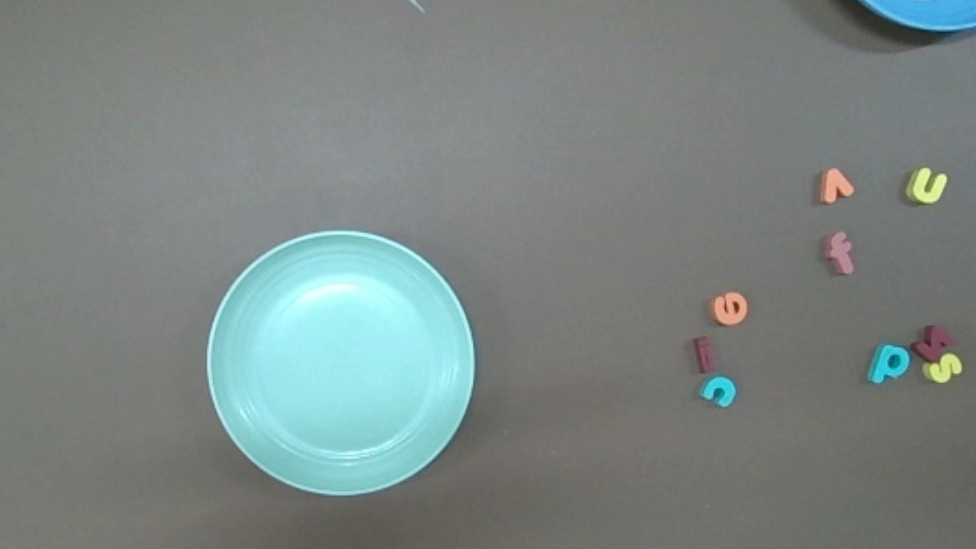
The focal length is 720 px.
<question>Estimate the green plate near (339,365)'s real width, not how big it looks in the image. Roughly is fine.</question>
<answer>198 millimeters.</answer>
